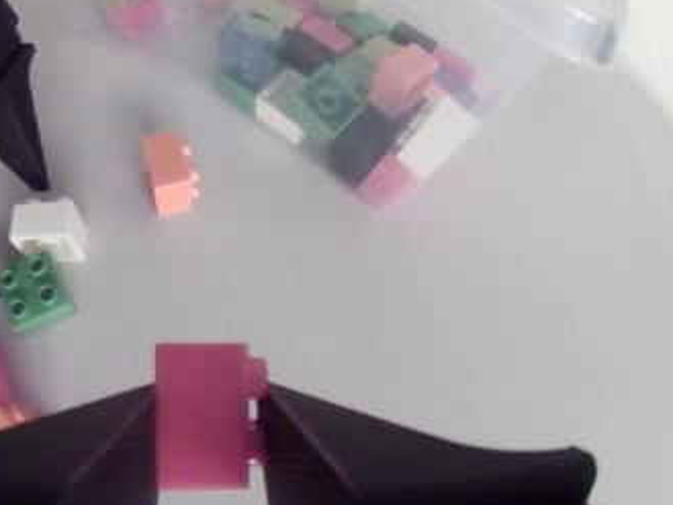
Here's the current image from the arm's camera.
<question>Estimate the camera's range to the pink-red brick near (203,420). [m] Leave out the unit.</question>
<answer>0.090</answer>
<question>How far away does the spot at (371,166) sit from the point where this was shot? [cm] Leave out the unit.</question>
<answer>24.3</answer>
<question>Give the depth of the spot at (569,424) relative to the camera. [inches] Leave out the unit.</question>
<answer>10.0</answer>
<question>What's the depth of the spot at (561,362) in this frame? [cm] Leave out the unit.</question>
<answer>26.7</answer>
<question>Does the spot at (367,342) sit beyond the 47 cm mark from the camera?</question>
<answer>No</answer>
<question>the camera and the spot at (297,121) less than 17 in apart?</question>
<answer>Yes</answer>
